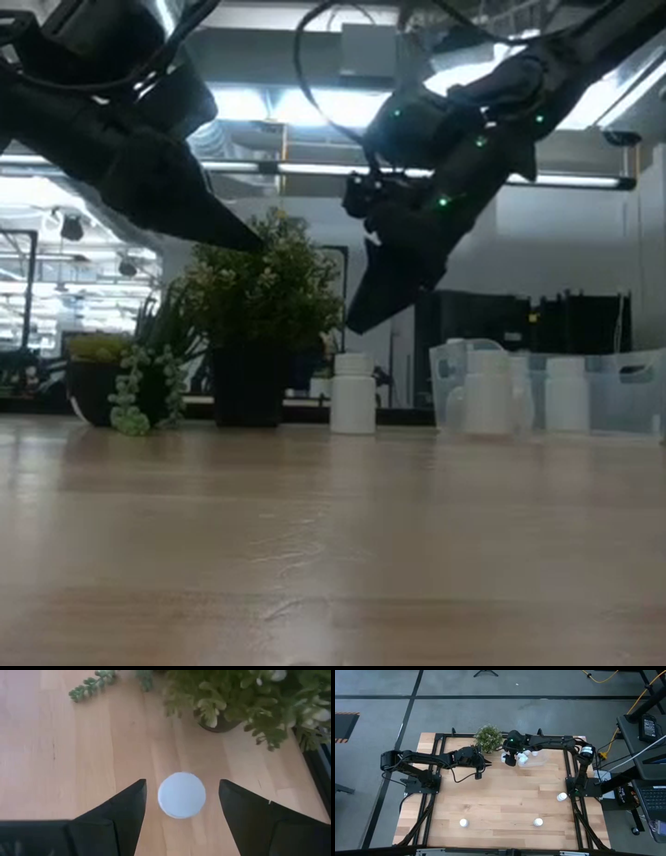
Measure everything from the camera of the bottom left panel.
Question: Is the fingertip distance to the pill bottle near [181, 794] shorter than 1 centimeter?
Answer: no

